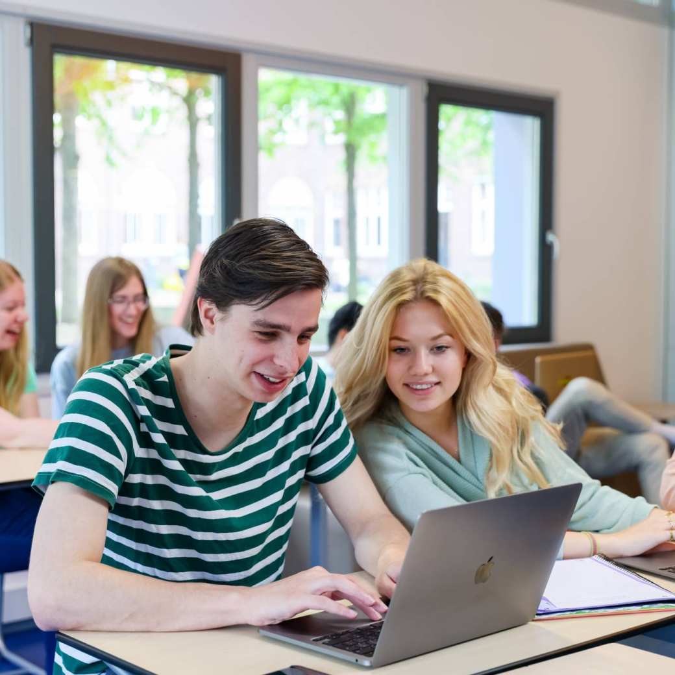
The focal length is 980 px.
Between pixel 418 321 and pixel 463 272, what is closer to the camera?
pixel 418 321

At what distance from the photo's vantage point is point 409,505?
76.7 inches

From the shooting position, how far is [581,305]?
5.88 m

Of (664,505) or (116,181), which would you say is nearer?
(664,505)

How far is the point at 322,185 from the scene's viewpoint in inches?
187

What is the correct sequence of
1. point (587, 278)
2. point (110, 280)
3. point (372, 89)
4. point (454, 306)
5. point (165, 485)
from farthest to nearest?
1. point (587, 278)
2. point (372, 89)
3. point (110, 280)
4. point (454, 306)
5. point (165, 485)

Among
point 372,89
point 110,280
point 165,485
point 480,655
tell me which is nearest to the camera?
point 480,655

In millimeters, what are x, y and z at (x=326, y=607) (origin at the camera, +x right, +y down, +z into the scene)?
(-15, 373, 1355)

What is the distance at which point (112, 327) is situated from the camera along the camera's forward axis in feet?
12.2

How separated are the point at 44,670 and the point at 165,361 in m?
1.90

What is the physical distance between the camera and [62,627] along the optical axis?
1.35 meters

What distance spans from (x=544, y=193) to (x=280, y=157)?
178 centimetres

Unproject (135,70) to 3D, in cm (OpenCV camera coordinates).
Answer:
(-83, -111, 405)

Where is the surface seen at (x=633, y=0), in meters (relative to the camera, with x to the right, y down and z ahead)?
(1.80, -2.04, 5.93)

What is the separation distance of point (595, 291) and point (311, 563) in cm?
371

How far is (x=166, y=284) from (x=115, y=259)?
1.75 ft

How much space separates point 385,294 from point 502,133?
3.74 metres

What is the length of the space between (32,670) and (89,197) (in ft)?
6.04

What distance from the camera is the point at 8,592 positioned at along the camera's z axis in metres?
3.67

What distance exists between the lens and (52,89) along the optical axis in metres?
3.77

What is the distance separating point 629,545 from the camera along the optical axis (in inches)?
73.7

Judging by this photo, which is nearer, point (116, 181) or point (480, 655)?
point (480, 655)

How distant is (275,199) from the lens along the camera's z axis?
4.60m
